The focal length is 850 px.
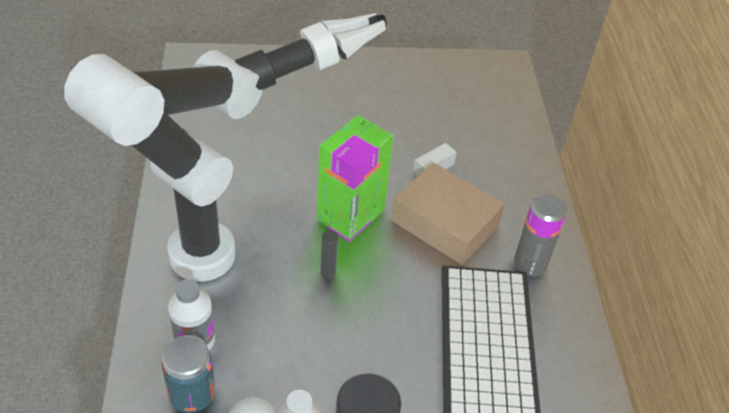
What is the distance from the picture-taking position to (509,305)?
1.25 metres

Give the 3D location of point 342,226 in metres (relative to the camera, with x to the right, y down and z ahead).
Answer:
(-0.034, 0.031, 1.322)

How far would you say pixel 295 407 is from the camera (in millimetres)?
995

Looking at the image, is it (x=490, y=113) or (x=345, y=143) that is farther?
(x=490, y=113)

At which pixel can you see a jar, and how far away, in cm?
(188, 373), 105.0 cm

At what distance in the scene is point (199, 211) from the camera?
117.9 cm

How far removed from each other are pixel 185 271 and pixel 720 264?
77.1cm

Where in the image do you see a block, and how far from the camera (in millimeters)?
(436, 157), 1434 millimeters

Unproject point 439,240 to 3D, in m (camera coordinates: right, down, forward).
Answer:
(0.116, 0.053, 1.318)

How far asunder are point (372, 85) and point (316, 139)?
7.26 inches

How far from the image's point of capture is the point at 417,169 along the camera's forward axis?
56.35 inches

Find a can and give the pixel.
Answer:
(540,234)

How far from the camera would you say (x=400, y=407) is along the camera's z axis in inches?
43.63

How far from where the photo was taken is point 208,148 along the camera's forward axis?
44.66 inches

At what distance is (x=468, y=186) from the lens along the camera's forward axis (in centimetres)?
135.9

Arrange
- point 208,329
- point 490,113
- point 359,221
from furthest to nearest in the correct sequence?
point 490,113 > point 359,221 > point 208,329

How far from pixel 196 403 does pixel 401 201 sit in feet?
1.45

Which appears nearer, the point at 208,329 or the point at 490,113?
the point at 208,329

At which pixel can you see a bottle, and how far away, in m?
[192, 312], 1.114 m

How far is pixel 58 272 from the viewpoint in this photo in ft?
7.12

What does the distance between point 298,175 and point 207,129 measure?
19.4 centimetres
